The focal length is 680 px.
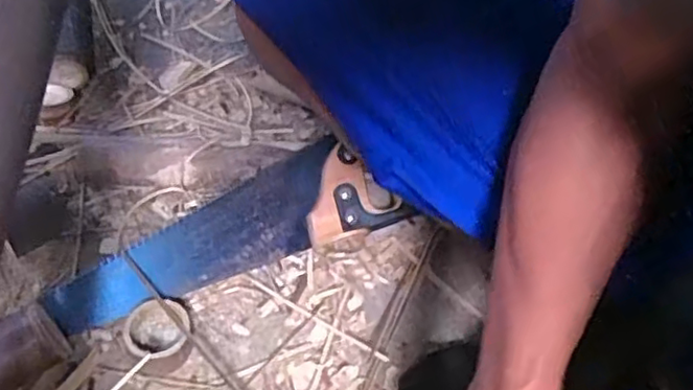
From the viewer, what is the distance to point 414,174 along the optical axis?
0.478 m

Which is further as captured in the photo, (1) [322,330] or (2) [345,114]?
(1) [322,330]

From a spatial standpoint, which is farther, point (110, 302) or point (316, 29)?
point (110, 302)

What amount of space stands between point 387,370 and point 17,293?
376 millimetres

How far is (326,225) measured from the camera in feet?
2.318

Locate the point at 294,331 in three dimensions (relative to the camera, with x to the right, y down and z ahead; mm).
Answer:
(-51, 133, 660)

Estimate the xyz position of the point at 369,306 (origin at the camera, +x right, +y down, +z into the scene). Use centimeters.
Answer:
(2.2, 11.0, 67.4)

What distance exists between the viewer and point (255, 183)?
2.351 feet

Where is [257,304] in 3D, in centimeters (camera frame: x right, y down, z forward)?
(-9.0, 11.0, 67.8)

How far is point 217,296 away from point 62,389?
0.551 ft

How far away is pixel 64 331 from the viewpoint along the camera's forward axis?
24.89 inches

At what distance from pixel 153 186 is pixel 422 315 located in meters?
0.321

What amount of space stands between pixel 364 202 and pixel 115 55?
0.412 meters

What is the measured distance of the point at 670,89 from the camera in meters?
0.367

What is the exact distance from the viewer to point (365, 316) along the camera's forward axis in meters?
0.668

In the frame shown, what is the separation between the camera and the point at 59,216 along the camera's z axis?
0.733 metres

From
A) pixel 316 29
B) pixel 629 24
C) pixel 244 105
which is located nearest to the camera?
pixel 629 24

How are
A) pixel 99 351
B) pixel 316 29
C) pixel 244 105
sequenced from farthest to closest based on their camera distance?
pixel 244 105, pixel 99 351, pixel 316 29

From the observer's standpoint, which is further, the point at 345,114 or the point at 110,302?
the point at 110,302

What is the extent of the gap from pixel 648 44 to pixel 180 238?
48.1 centimetres

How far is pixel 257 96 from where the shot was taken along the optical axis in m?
0.845

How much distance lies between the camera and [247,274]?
2.259 feet

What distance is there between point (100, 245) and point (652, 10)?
561 mm
